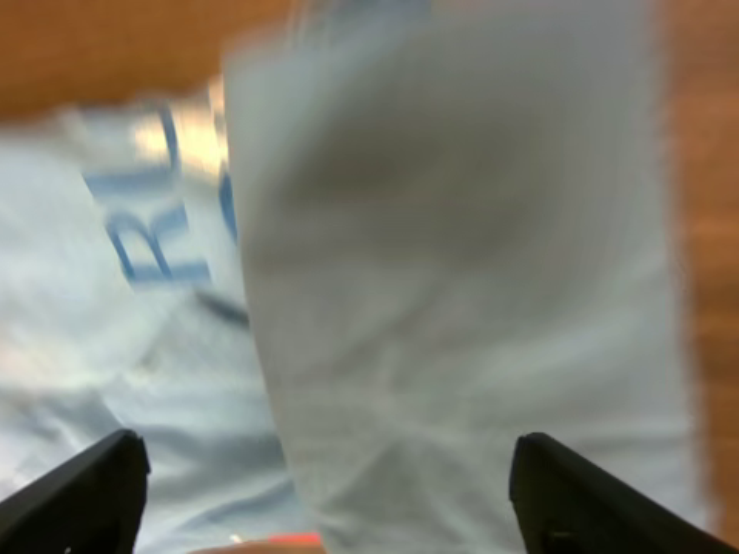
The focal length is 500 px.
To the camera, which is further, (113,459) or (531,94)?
(531,94)

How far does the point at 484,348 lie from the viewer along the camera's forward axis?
182 millimetres

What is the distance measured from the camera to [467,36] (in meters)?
0.158

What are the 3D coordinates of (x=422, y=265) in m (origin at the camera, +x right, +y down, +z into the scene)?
(0.018, -0.004, 0.174)

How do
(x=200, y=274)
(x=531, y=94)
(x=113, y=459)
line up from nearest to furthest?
(x=113, y=459) → (x=531, y=94) → (x=200, y=274)

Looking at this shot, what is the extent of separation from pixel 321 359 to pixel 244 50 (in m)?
0.112

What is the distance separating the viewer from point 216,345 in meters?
0.185

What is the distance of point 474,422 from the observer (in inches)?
7.42

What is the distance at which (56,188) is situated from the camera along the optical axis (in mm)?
183

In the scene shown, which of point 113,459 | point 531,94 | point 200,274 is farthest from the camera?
point 200,274

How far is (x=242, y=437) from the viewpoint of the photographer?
193 millimetres

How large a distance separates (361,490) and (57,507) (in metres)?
0.150

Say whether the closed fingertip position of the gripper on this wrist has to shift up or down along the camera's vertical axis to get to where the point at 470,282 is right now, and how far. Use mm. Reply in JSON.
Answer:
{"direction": "up", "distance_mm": 33}

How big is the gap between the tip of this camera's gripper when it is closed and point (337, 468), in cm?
10.8

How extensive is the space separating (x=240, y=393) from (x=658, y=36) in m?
0.180

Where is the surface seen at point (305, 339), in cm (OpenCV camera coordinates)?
(-2.4, 2.3, 18.1)

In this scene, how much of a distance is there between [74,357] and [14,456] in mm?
63

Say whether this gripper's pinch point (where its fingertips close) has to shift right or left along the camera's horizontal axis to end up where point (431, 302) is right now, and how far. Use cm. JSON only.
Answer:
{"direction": "right", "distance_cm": 3.0}

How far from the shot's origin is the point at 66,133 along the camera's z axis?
0.182 m

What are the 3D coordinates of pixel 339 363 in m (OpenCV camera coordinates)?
(-0.011, 0.032, 0.183)

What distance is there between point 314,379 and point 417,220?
6.9cm

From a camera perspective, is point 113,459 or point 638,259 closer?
point 113,459

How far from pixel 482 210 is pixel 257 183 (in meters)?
0.077

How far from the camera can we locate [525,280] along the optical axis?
175 mm

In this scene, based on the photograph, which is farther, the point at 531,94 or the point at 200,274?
the point at 200,274

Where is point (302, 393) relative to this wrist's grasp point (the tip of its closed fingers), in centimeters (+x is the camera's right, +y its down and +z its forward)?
(-1.7, 0.9, 9.2)

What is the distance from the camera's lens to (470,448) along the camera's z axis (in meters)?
0.191
